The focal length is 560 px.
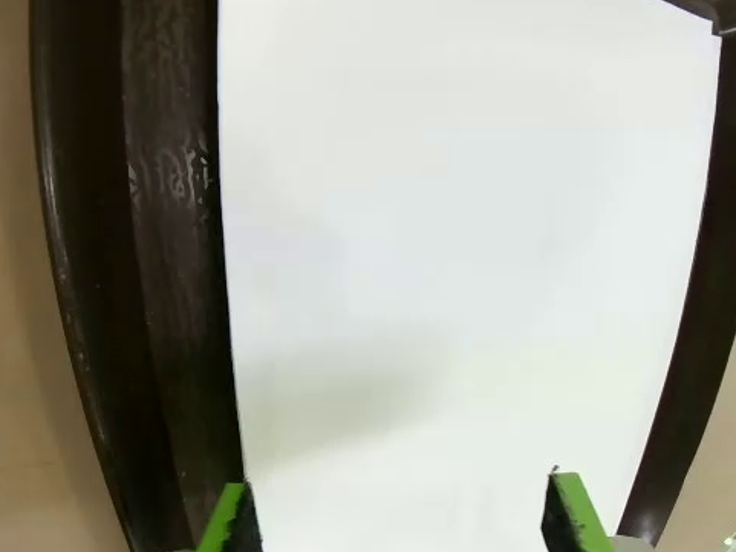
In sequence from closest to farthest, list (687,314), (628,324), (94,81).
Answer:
(94,81), (628,324), (687,314)

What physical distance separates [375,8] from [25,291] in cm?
11.8

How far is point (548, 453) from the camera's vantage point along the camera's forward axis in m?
0.241

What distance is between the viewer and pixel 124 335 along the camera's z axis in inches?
5.23

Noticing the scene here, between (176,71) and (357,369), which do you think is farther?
(357,369)

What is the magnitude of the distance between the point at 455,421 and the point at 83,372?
13.7 cm

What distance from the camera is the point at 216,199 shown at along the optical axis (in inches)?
5.41

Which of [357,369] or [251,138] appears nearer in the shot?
[251,138]

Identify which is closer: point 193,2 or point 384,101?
point 193,2

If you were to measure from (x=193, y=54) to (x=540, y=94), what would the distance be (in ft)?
0.368

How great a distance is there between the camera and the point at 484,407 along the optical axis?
0.208m

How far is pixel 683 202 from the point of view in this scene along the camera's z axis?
23.1 cm

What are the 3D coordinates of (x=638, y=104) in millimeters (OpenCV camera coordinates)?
(108, -71, 198)

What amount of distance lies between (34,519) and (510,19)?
21.7 cm

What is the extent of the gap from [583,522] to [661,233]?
169 mm

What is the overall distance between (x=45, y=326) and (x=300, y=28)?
101 mm

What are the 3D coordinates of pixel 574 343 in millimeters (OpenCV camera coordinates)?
(88, 28, 223)

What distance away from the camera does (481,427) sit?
0.692 feet

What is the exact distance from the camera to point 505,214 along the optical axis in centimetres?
18.2

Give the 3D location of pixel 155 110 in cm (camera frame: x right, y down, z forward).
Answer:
(-5.1, -4.1, 12.4)

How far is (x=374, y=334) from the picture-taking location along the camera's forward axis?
0.173m

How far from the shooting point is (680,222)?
0.234 metres

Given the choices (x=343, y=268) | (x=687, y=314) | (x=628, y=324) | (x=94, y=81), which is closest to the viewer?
(x=94, y=81)
